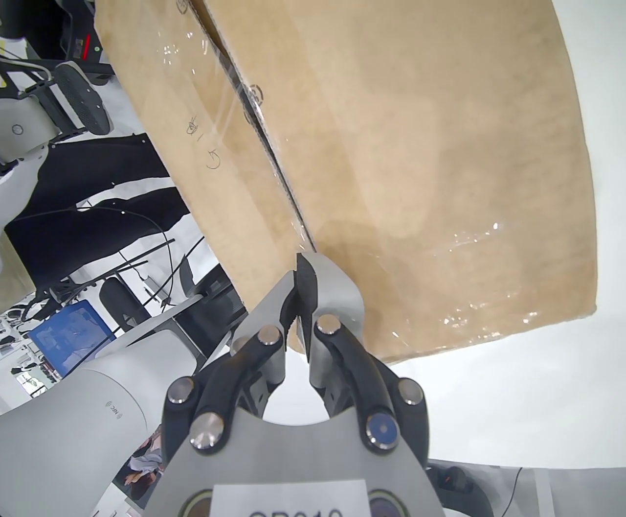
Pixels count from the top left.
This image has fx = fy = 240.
How far is the point at (279, 319) from me, looking through this camera? (Unit: cm) A rough figure will do.
Answer: 10
Tell me how far it is between the point at (107, 425) and the point at (467, 374). (Unit: cm) A rough figure will do.
Answer: 59
How far apart are the point at (433, 242) and the point at (279, 319) in real space, point to point? (Unit: cm) A rough figure will do.
Answer: 9
What depth would a depth sensor at the camera report for the point at (218, 168)? (Unit: cm) A rough figure will do.
Answer: 16
Along the viewing direction, how far away is the point at (107, 425)? (Unit: cm) A rough figure will do.
Answer: 38
